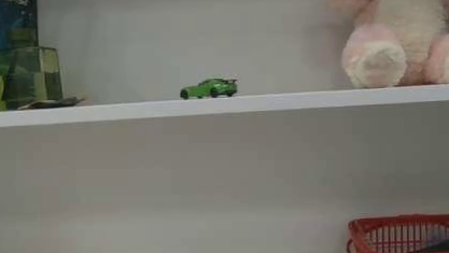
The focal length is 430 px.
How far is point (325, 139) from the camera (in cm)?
73.9
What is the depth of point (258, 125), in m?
0.74
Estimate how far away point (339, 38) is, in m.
0.70
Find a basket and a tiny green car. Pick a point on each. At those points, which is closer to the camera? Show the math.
Basket: at (394, 243), depth ≈ 75.7 cm
Tiny green car: at (210, 87), depth ≈ 54.6 cm
Comparison: 54.6 < 75.7
Answer: tiny green car
